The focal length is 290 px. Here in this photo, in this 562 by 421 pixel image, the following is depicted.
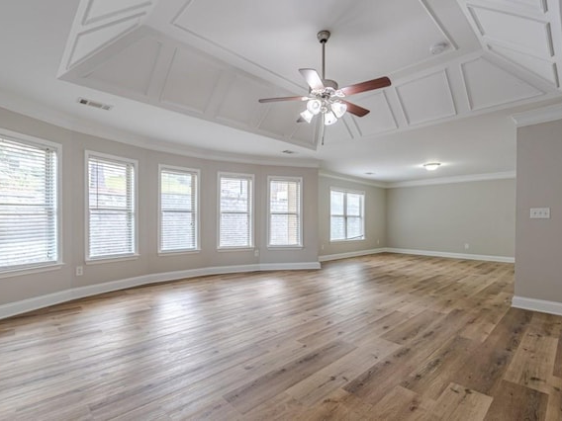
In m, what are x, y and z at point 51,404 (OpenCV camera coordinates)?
(-1.44, 1.22, 1.78)

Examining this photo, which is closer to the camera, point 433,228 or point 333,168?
point 333,168

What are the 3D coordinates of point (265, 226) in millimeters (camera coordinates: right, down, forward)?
(-347, 365, 6405)

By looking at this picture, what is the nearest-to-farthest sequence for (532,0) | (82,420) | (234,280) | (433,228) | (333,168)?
(82,420) < (532,0) < (234,280) < (333,168) < (433,228)

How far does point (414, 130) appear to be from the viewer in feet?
14.5

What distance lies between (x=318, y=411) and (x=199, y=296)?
2830mm

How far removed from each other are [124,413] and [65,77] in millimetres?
3061

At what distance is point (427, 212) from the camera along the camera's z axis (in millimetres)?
9336

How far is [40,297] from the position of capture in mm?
3596

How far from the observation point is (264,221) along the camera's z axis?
6404 millimetres

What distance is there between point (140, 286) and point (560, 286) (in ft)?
19.5

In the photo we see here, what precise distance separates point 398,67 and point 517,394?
318 centimetres

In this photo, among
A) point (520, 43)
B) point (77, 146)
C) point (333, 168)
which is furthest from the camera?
point (333, 168)

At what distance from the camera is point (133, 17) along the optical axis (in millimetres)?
2416

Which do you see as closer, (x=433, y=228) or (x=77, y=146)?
(x=77, y=146)

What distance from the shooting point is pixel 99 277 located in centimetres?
432

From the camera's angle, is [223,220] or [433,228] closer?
[223,220]

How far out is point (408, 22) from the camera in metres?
2.57

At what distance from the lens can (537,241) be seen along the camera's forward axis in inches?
149

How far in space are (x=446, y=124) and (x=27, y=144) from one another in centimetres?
552

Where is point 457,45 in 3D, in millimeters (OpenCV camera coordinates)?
(1755, -1639, 2900)

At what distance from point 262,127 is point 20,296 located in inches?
152

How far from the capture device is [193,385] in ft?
6.56
